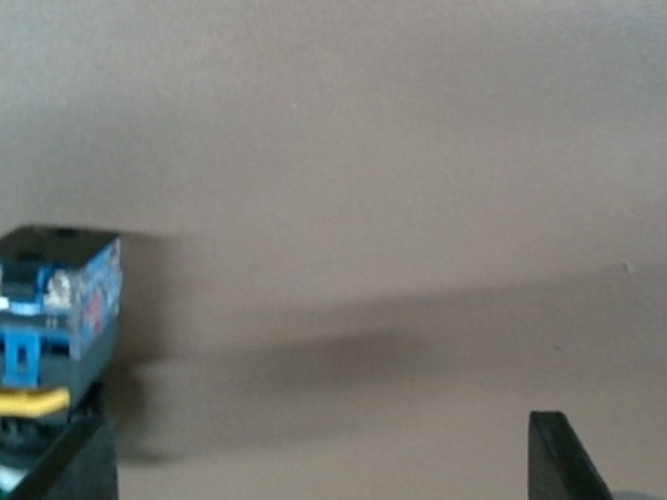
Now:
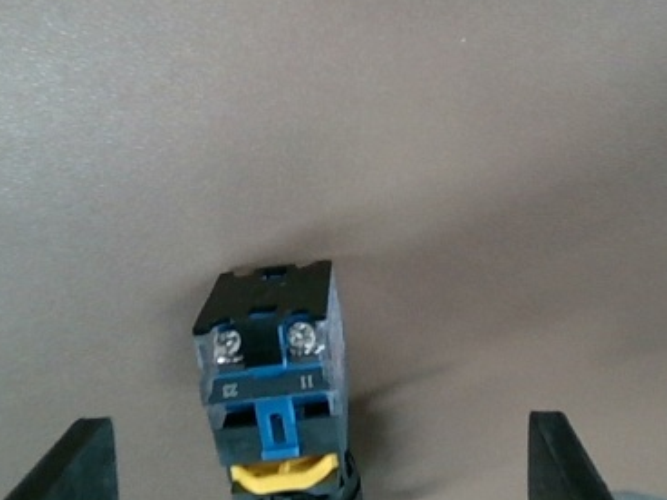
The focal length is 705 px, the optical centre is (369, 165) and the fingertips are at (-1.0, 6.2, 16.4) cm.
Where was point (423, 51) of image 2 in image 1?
[258, 103]
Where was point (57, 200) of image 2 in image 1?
out of view
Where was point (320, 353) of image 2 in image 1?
[70, 302]
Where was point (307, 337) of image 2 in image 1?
[63, 287]
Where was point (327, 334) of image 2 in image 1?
[82, 288]
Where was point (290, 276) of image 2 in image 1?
[76, 237]
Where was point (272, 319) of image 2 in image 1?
[37, 264]
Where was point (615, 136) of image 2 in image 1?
[395, 217]
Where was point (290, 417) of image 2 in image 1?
[35, 353]
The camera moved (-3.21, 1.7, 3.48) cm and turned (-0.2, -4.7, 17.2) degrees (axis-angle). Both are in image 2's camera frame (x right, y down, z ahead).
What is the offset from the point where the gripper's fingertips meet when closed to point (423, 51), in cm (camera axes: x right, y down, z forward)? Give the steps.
Same point in image 1: (258, 103)
Lens distortion: small
With the camera's turn undone = (258, 103) rotated by (0.2, 4.7, -17.2) degrees = (302, 128)
Disparity in x = 302 - 423 = -121 px
Pixels from centre = 302 - 369 = -67 px
Depth = (focal length × move right - pixels from centre × move ahead) / disparity = (705 × (-3.21) - (-67) × 3.48) / (-121) = (-2263.05 - (-233.16)) / (-121) = -2029.89 / (-121) = 16.8 cm
Right of the camera = (x - centre x) × depth / focal length = (423 - 369) × 16.8 / 705 = 1.3 cm
Down from the camera = (y - centre y) × depth / focal length = (51 - 165) × 16.8 / 705 = -2.7 cm
Offset = (right, down, depth) - fingertips = (1.3, -2.7, 16.8) - (-1.0, 6.2, 16.4) = (2.3, -8.9, 0.4) cm
If I closed now, would that point be between the fingertips? no
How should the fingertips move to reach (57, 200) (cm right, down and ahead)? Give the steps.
Same point in image 1: out of view, so can't triangulate
Depth ≈ 17.5 cm
Right of the camera = (x - centre x) × depth / focal length = (57 - 369) × 17.5 / 705 = -7.7 cm
Down from the camera = (y - centre y) × depth / focal length = (200 - 165) × 17.5 / 705 = 0.9 cm
Offset = (right, down, depth) - fingertips = (-7.7, 0.9, 17.5) - (-1.0, 6.2, 16.4) = (-6.7, -5.3, 1.1) cm
If I closed now, would that point be between the fingertips? no
